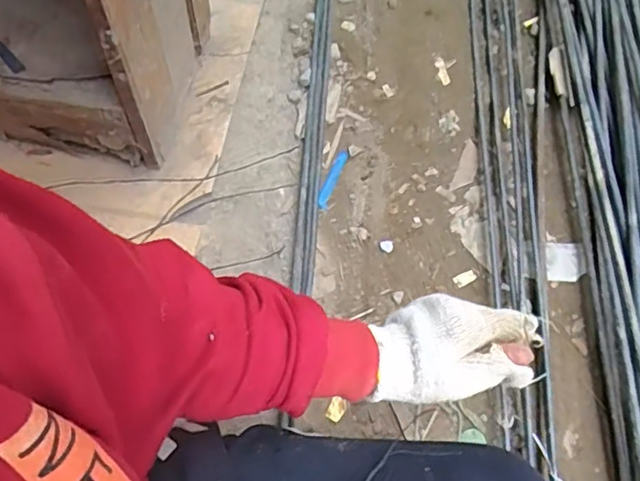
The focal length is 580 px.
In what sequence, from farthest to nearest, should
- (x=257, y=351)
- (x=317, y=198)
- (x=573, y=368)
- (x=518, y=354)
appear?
(x=317, y=198)
(x=573, y=368)
(x=518, y=354)
(x=257, y=351)

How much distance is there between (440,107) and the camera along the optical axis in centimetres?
84.0

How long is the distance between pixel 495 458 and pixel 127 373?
0.286 m

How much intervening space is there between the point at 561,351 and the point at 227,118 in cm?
50.8

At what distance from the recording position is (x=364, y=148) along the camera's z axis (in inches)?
32.16

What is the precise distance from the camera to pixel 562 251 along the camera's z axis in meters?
0.751

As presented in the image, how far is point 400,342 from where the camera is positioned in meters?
0.439

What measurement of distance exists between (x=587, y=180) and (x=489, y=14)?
326 millimetres

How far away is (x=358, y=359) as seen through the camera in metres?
0.426

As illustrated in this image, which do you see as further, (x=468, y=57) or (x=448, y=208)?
(x=468, y=57)

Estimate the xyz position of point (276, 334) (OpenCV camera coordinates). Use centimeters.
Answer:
(-2.9, 6.2, 38.3)

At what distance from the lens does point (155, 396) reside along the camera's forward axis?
0.349 metres

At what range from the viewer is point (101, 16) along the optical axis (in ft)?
1.736

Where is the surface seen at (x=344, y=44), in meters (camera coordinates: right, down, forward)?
(0.038, -0.299, 0.890)

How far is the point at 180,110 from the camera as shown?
74.7cm

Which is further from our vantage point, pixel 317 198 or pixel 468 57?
pixel 468 57

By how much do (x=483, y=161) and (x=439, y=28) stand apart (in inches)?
9.64

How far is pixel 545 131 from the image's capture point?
84.8 cm

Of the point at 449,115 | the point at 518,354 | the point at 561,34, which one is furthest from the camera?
the point at 561,34

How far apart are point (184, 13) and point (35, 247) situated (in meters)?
0.574

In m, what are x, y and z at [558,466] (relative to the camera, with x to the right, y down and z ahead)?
(0.256, 0.242, 0.623)

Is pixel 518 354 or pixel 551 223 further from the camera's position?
pixel 551 223

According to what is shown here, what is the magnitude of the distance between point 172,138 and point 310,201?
0.626 feet
